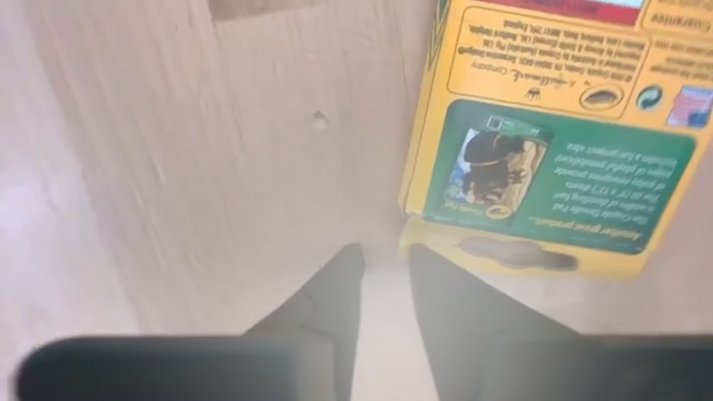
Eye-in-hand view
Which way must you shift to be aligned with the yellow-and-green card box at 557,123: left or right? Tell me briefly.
Going by the photo, right.
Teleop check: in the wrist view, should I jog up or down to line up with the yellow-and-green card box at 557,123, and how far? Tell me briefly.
Roughly 4.3 cm up.
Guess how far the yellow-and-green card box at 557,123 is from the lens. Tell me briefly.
Roughly 8.3 cm from the viewpoint.
